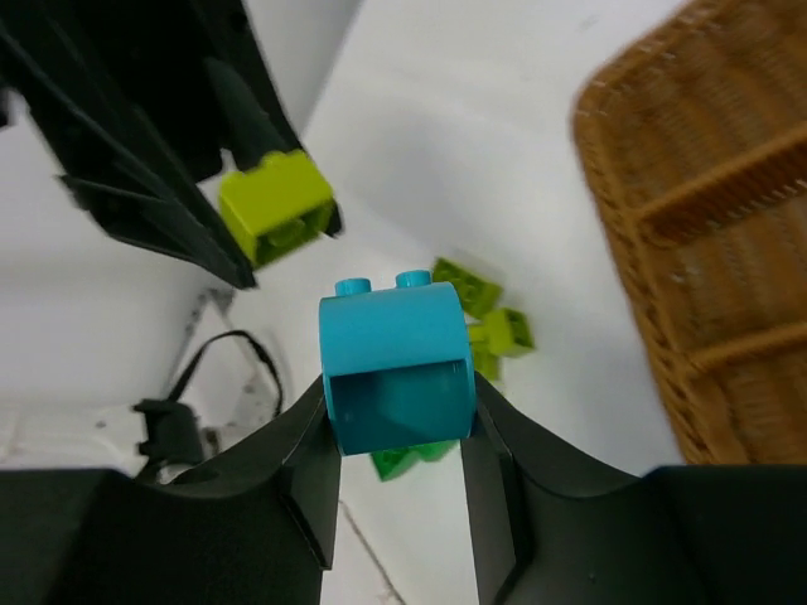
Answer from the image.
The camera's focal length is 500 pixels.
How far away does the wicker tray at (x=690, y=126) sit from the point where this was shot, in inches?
12.3 in

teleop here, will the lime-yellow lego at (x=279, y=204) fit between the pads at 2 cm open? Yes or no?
no

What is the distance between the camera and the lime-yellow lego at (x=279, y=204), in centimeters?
15.7 cm

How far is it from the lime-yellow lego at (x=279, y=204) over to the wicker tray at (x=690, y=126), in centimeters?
28.1 cm

